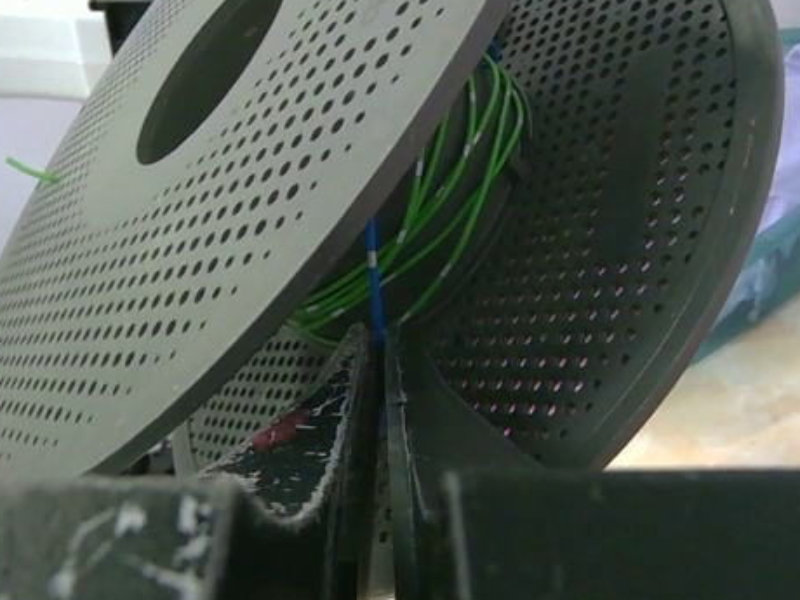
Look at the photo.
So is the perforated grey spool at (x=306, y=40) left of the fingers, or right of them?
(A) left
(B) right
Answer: A
